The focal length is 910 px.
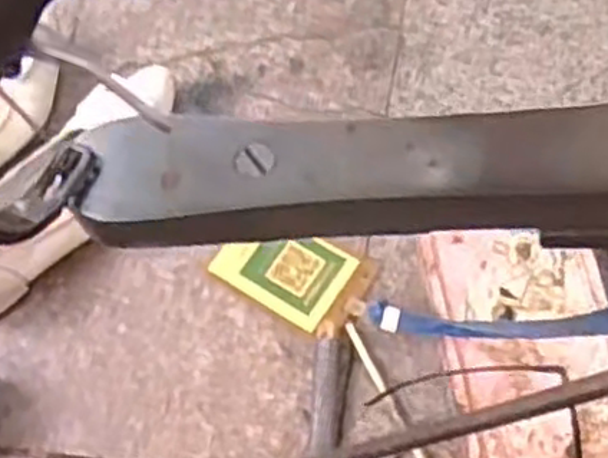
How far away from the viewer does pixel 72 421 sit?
2.216 feet

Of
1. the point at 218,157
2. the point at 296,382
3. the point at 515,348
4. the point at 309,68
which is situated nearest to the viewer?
the point at 218,157

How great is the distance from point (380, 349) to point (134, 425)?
187 millimetres

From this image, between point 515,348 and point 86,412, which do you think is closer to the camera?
point 515,348

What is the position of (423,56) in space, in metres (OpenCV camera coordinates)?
(0.099, -0.142, 0.750)

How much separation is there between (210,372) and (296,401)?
0.226 ft

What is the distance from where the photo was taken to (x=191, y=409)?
664 mm

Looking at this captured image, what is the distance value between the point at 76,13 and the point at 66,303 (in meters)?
0.267

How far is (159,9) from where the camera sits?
80.8 cm

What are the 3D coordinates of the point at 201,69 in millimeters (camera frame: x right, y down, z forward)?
(-85, -133, 783)

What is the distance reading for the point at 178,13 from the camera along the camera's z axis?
2.642 feet

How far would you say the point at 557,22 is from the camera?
2.410 ft

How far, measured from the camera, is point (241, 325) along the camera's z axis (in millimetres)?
681

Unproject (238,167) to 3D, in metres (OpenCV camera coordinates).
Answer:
(-0.014, -0.013, 0.201)

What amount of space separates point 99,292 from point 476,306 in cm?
29.1

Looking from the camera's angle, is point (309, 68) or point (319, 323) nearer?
point (319, 323)

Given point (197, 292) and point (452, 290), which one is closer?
point (452, 290)

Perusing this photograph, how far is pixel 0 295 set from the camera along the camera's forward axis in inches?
27.66

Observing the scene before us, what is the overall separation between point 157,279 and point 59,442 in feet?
0.450

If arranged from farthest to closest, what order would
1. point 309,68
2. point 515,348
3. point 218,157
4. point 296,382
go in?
point 309,68
point 296,382
point 515,348
point 218,157

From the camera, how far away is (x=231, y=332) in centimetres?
68.0

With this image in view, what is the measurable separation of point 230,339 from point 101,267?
12.0cm

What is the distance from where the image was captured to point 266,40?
2.578 feet
